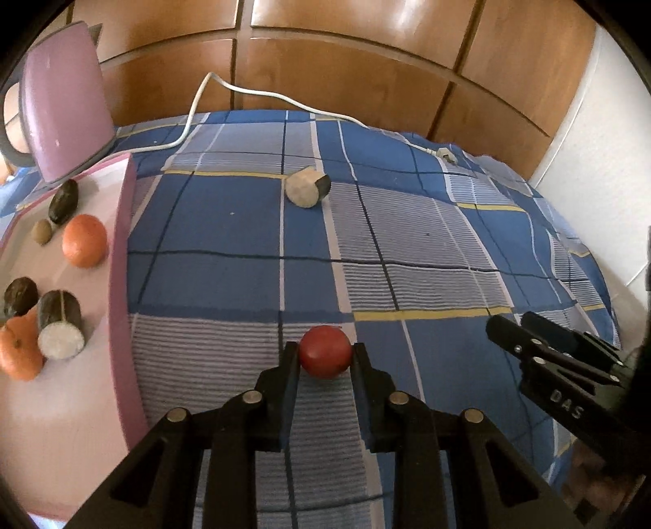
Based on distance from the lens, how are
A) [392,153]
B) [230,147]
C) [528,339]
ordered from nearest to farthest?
1. [528,339]
2. [230,147]
3. [392,153]

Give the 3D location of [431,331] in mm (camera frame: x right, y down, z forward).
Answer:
(75, 33, 160)

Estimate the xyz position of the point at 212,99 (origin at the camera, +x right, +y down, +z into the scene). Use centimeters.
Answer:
(-19.3, -32.1, 31.6)

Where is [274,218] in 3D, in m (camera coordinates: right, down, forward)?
(-0.041, -0.054, 0.198)

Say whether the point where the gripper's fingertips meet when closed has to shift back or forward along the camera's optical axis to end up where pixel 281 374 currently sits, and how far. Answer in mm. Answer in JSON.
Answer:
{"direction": "back", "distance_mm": 42}

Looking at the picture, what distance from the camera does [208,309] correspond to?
0.140 m

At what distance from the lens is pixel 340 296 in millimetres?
165

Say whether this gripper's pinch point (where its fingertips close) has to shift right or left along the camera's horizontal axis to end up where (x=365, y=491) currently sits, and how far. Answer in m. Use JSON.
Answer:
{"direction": "right", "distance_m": 0.021}

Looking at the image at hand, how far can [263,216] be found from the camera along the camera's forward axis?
0.646 ft

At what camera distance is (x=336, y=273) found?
17.6 cm

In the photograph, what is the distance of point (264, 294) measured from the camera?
0.155 m

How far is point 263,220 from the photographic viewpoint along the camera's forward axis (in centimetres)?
19.5

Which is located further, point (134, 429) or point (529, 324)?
point (529, 324)

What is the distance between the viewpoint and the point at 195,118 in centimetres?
30.0

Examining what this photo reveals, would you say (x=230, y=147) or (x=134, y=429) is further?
(x=230, y=147)

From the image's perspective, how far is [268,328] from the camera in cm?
14.2

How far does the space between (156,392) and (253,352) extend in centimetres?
6.2

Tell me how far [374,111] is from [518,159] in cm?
42.6

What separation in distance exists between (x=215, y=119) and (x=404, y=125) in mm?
347

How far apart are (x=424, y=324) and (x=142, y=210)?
0.826 ft

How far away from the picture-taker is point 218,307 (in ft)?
0.467

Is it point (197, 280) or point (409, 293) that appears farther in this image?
point (409, 293)

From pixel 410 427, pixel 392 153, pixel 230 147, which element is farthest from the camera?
pixel 392 153

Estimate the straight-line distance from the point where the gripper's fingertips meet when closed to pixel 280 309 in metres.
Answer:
0.038

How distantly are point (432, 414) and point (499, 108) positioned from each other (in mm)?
618

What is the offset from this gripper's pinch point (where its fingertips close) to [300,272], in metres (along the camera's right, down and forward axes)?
(-0.016, -0.043, 0.040)

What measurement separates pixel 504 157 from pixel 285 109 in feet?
1.738
